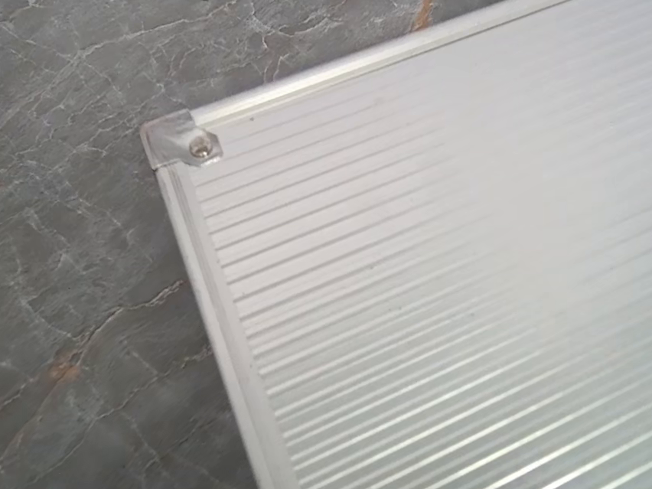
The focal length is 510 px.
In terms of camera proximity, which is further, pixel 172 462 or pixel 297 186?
pixel 172 462

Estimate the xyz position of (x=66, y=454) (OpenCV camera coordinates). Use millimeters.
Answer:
(-88, 67, 169)

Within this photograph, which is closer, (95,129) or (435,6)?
(95,129)

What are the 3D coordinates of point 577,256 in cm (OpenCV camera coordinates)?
(6.2, 0.3, 12.8)

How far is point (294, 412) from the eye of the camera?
115 millimetres

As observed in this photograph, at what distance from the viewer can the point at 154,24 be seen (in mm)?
260

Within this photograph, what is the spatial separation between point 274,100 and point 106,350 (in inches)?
4.08

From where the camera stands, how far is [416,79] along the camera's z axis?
0.160 m

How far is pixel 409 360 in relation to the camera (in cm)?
11.7

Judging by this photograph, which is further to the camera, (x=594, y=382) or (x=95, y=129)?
(x=95, y=129)

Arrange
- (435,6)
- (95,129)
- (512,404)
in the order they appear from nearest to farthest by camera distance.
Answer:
(512,404), (95,129), (435,6)

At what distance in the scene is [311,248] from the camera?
5.24 inches

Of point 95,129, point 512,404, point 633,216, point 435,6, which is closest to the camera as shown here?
point 512,404

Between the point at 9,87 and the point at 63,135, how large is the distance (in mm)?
41

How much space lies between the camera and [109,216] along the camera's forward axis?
211 millimetres

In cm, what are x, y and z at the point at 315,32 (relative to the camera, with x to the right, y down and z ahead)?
(-0.5, -9.5, 25.7)

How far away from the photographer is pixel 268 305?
12.7 centimetres

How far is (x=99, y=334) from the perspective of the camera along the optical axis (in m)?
0.188

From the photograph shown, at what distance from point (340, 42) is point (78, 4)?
13.4cm

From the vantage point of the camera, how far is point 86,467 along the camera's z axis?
0.167 metres

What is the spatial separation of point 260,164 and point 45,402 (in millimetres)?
112

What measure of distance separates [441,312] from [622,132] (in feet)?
0.244

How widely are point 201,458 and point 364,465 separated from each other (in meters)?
0.080
